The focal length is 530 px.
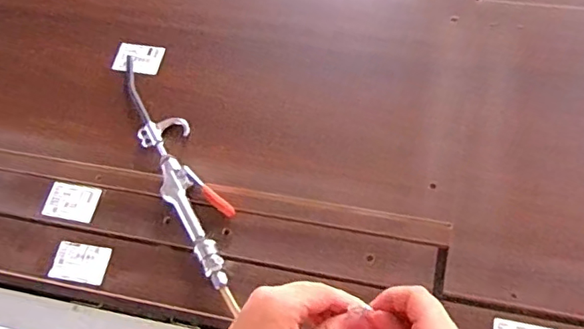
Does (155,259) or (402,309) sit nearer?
(402,309)

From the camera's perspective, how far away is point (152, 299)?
1.850 feet

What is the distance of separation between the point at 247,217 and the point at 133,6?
372 mm

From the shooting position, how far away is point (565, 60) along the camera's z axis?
23.92 inches

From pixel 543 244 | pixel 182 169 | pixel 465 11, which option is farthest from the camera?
pixel 465 11

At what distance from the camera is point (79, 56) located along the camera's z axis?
0.76 meters

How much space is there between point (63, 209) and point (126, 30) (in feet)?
0.89

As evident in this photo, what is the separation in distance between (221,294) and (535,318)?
30.6 cm

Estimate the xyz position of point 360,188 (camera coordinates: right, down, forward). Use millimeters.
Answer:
(77, 27, 601)

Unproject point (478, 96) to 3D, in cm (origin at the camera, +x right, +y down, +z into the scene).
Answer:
(21.0, -7.7, 59.8)

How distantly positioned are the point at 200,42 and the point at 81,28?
20.0 centimetres

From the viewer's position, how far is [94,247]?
1.925ft

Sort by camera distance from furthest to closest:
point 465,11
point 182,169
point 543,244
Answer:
point 465,11, point 182,169, point 543,244

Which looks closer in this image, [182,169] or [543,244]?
[543,244]

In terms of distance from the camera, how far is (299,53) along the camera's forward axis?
2.294ft

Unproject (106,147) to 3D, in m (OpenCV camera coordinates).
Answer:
(-0.225, -0.020, 0.655)

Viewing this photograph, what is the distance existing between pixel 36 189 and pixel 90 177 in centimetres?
6.2

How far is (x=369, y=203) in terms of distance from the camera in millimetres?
587

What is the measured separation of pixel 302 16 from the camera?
698mm

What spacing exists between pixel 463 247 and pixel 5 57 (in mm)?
672

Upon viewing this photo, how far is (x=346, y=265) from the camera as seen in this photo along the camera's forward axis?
549 mm

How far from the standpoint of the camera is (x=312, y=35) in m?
0.70
